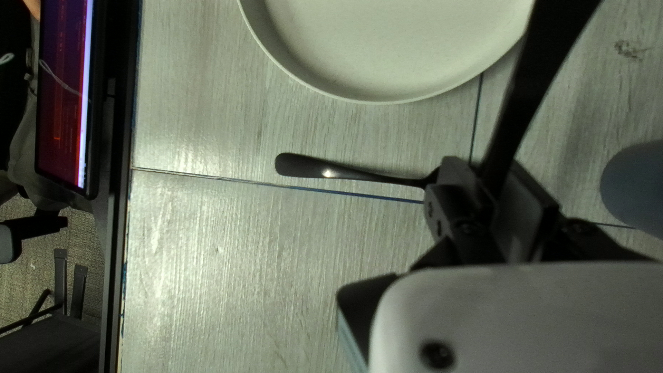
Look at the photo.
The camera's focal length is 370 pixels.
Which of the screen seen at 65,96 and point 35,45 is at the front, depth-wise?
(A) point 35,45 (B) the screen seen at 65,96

(B) the screen seen at 65,96

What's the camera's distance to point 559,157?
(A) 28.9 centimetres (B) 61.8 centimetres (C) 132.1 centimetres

(A) 28.9 centimetres

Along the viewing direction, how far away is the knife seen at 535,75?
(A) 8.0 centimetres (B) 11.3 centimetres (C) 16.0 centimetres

(B) 11.3 centimetres

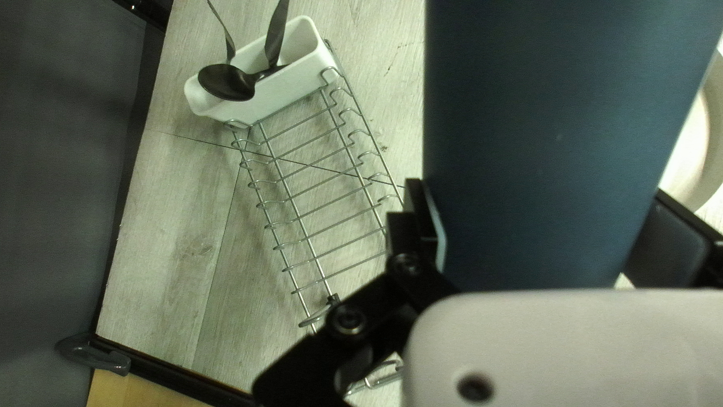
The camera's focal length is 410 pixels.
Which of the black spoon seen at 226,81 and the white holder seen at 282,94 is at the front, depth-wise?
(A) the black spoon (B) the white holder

(A) the black spoon

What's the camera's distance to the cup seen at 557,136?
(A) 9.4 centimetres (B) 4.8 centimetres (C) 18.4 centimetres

(A) 9.4 centimetres

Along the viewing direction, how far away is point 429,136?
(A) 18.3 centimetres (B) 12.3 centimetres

(B) 12.3 centimetres

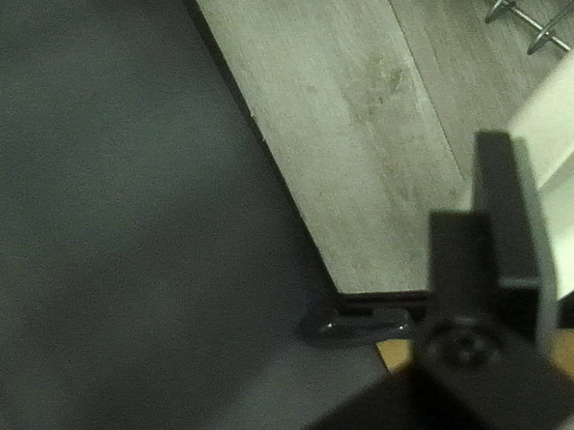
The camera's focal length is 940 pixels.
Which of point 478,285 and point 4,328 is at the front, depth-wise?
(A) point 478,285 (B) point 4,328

(A) point 478,285

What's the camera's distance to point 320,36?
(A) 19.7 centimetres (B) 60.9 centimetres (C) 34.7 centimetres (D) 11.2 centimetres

(B) 60.9 centimetres

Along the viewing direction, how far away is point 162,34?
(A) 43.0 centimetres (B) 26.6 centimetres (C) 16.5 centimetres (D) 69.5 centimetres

(D) 69.5 centimetres

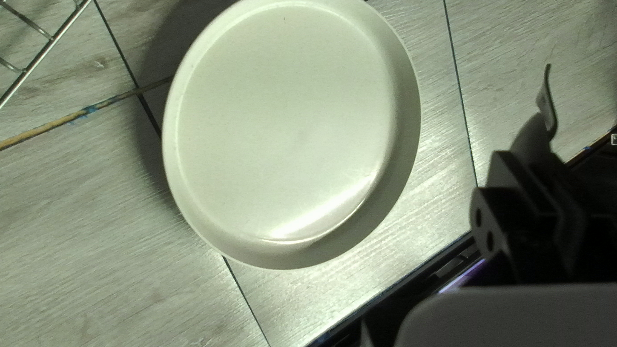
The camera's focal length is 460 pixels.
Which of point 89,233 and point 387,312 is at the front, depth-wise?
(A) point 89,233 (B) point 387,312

(B) point 387,312

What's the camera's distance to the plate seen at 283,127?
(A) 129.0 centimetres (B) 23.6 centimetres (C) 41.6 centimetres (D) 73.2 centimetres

(C) 41.6 centimetres

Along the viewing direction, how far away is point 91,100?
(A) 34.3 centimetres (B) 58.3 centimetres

(A) 34.3 centimetres

